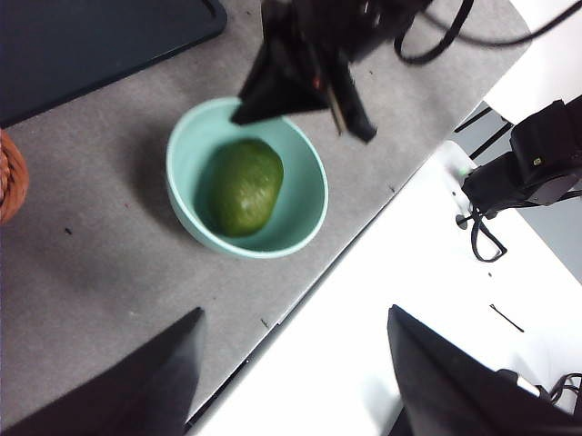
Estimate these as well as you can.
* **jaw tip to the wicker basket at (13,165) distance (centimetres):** 19.9
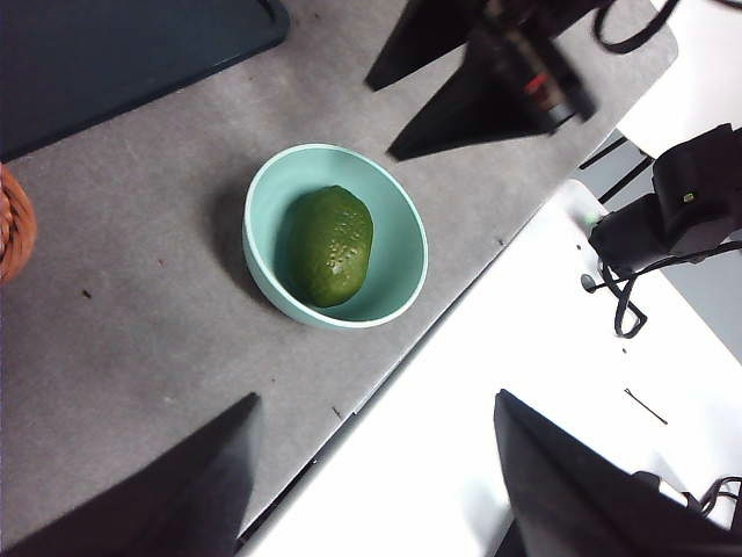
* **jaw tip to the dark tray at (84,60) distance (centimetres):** 32.1
